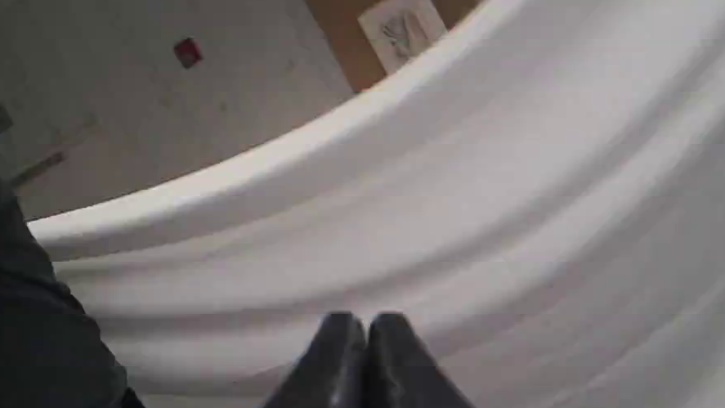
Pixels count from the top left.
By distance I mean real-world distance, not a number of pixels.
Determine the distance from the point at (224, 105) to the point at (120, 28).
about 2.5 ft

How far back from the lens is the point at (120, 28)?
about 14.4 ft

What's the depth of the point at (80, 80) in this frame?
about 14.7 ft

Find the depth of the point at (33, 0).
about 14.6 ft

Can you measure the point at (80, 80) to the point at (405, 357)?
about 15.6 ft

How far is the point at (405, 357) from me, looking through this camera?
about 0.3 ft

